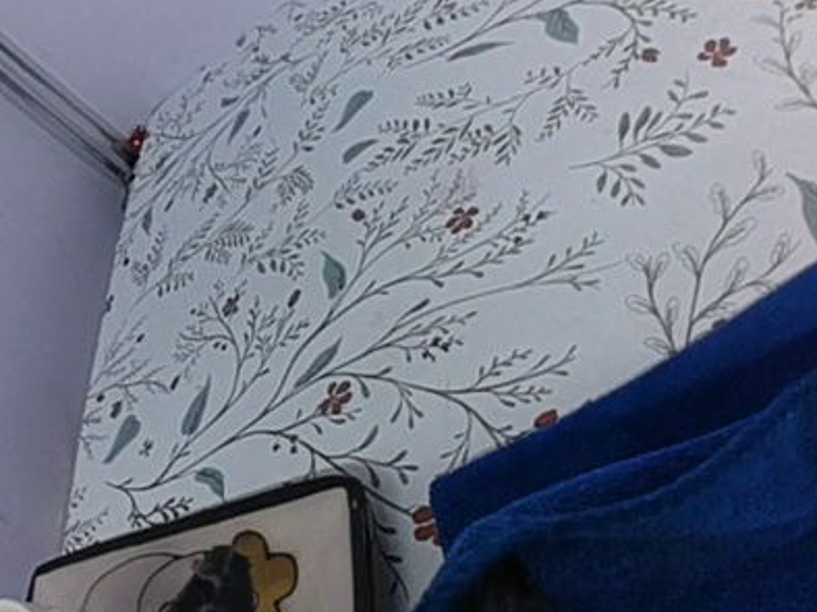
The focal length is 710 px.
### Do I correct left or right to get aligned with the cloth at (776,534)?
Pretty sure it's right.

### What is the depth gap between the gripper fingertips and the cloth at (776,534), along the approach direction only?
Approximately 30 mm.

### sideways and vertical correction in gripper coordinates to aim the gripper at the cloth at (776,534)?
It's 100 mm to the right and 41 mm down in the gripper's frame.

